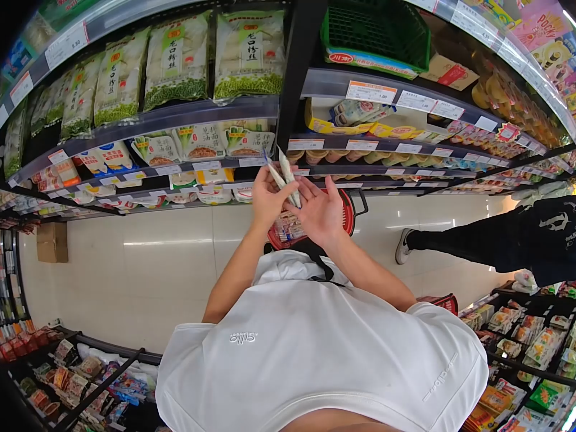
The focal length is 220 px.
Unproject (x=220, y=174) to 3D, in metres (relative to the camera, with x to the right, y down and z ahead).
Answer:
(-0.273, -0.167, 0.851)

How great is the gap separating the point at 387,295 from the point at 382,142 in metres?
0.423

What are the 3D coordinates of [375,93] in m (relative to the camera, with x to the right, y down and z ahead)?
(0.153, -0.221, 0.330)

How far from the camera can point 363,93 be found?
0.332m

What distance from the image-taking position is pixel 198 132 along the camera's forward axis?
1.765 feet

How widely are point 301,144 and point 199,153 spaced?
300 mm

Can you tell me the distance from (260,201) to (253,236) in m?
0.072

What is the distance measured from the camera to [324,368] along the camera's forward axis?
0.587 ft

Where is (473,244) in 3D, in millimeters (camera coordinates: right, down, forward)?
(1043, 161, 917)

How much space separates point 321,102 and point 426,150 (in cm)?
39.0

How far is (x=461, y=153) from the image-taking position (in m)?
0.619

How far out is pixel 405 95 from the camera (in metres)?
0.329

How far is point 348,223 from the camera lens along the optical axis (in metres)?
1.158

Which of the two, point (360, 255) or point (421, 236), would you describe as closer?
point (360, 255)

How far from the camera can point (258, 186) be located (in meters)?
0.433

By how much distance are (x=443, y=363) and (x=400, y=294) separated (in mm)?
250

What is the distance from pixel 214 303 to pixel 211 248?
3.276 feet

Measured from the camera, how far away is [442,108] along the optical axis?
0.341m

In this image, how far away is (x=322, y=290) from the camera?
1.242 feet

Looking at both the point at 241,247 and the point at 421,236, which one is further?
the point at 421,236
